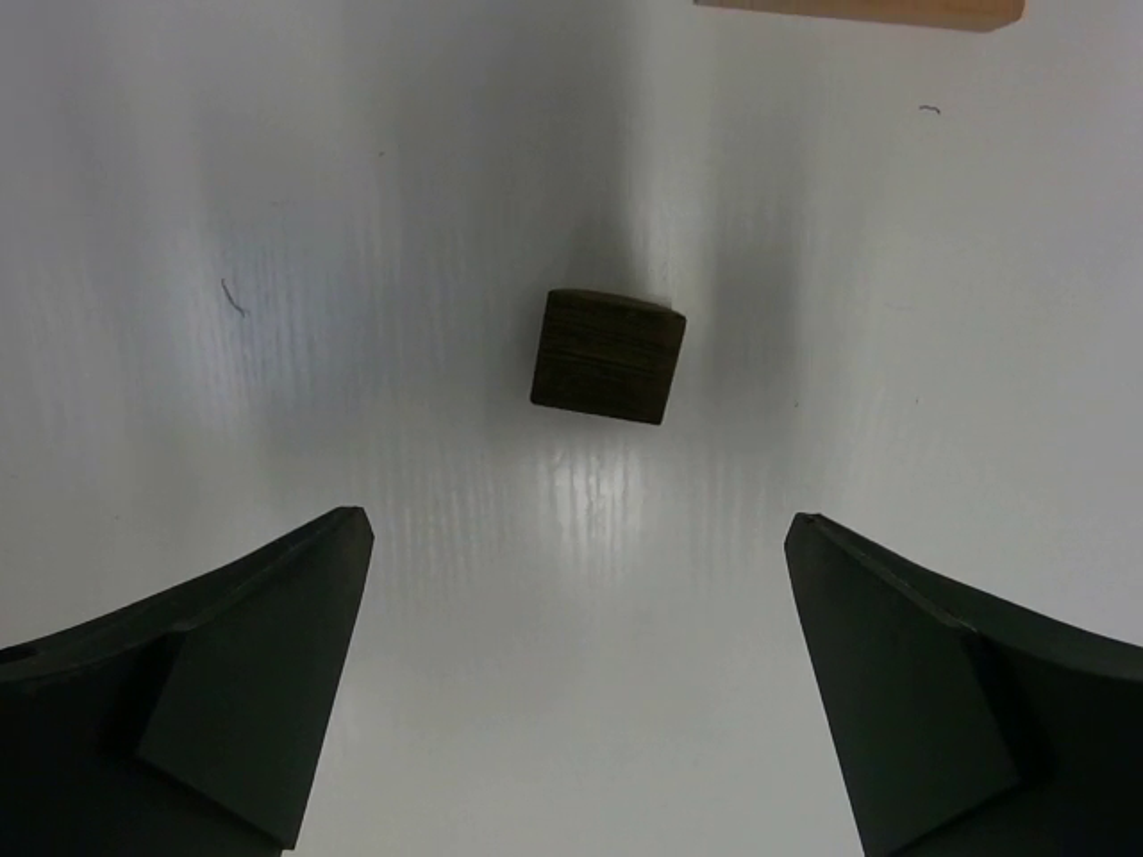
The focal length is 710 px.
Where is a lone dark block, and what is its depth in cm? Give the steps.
Pixel: (606, 356)
Endpoints: (540, 343), (675, 367)
Apparent span = √((675 - 540)² + (367 - 343)²) = 137 px
Actual span ≈ 3.5 cm
Distance = focal length · actual span / apparent span = 710 · 3.5 / 137 = 18.1 cm
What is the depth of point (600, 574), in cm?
21.5
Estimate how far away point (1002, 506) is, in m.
0.214
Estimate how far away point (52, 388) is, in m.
0.191
